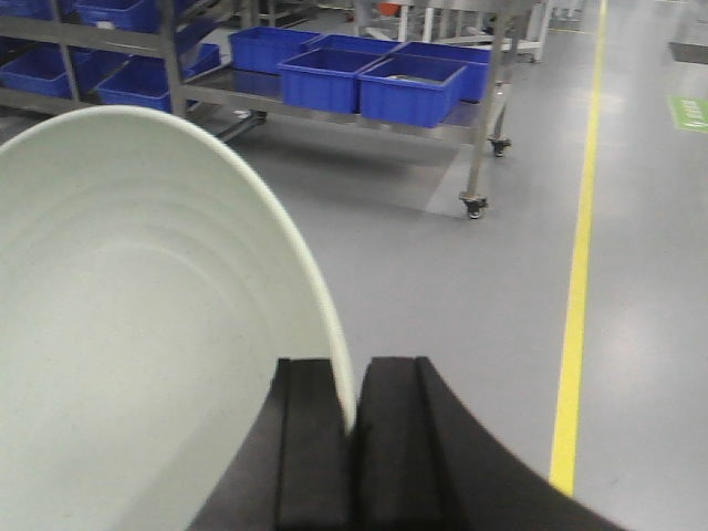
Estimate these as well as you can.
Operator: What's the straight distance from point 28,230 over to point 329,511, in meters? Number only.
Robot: 0.156
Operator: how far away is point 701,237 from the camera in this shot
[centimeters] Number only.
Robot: 209.1
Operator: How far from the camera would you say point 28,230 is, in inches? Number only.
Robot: 7.1
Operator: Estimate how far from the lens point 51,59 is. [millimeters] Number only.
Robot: 3289
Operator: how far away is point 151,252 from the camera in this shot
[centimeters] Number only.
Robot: 17.9
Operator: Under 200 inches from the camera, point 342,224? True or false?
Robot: true
